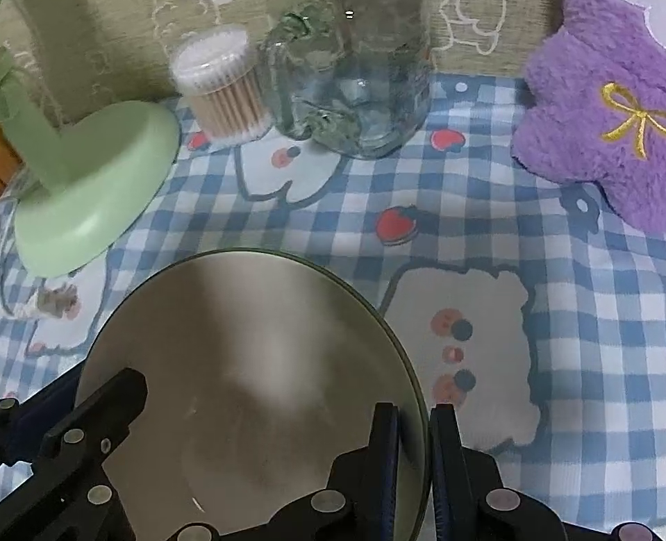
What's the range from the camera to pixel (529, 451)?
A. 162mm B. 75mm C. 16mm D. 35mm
A.
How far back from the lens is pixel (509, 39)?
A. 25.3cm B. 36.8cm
A.
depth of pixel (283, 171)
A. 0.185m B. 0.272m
B.
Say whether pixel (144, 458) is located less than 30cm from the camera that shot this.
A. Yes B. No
A.
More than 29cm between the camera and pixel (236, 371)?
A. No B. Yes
A.
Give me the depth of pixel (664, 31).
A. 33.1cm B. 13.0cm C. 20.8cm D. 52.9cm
B.
